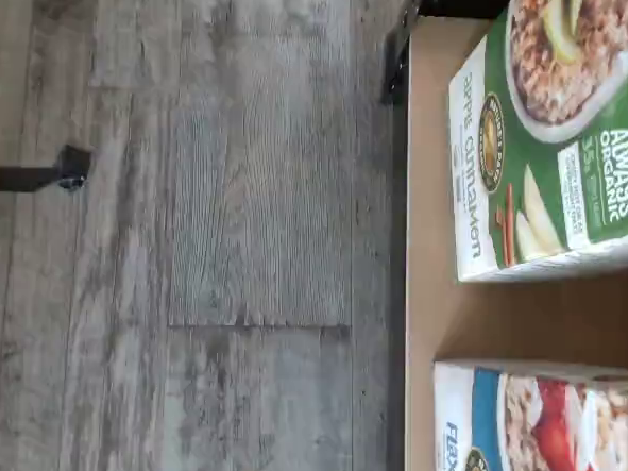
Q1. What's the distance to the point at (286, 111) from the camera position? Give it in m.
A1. 0.505 metres

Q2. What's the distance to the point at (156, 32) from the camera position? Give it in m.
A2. 0.513 metres

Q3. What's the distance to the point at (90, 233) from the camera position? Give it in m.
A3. 0.476 metres

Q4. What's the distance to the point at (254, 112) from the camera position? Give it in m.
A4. 0.503 metres

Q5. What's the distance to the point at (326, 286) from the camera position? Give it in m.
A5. 0.475 metres

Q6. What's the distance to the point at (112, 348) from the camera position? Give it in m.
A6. 0.462 metres

